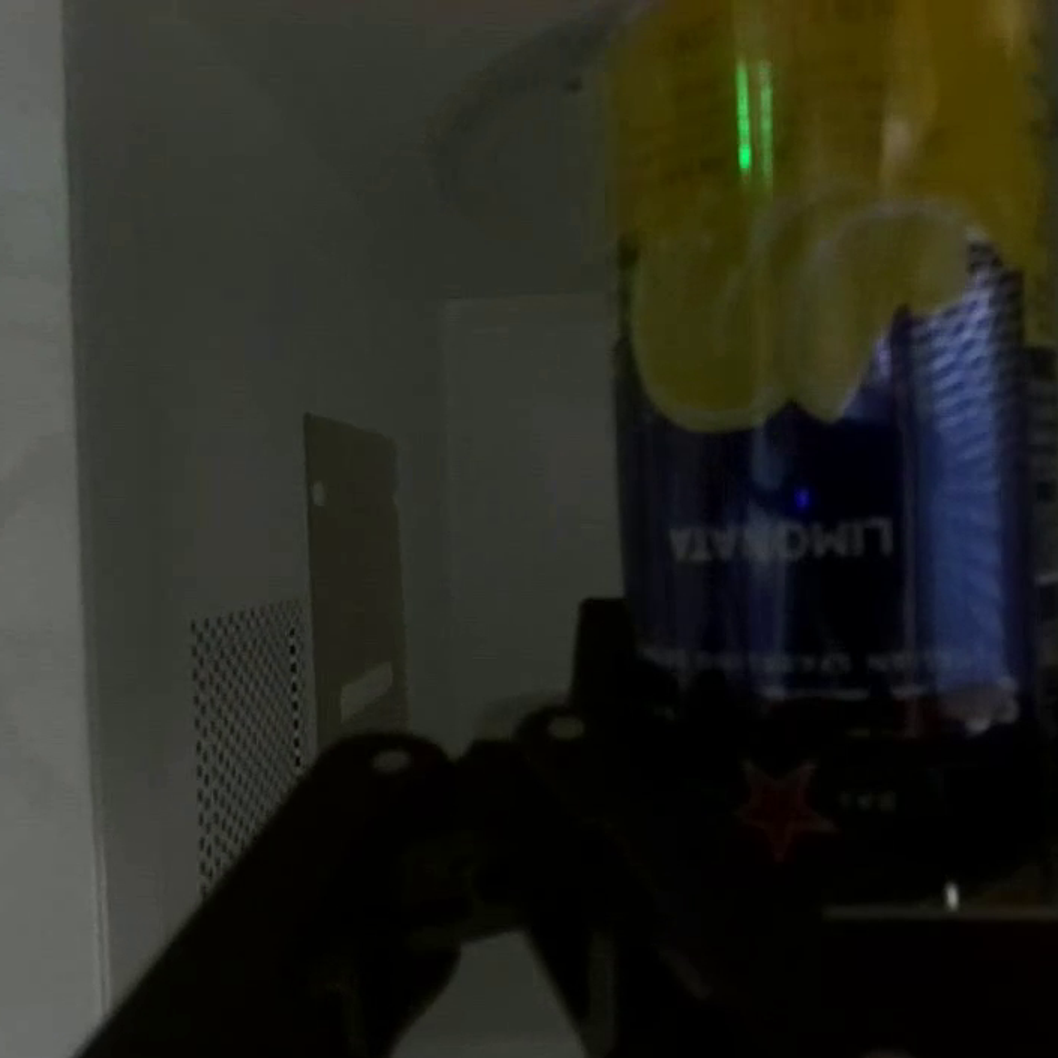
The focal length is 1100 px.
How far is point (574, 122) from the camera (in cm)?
29.9
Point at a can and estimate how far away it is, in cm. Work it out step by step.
Position in the image: (827, 122)
Endpoints: (615, 373), (1053, 361)
Apparent size = sqrt((1053 - 615)^2 + (373 - 361)^2) = 438 px
Real size ≈ 5.4 cm
Depth = focal length * real size / apparent size = 1100 * 5.4 / 438 = 13.6 cm
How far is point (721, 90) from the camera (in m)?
0.13
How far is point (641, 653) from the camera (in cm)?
14.1
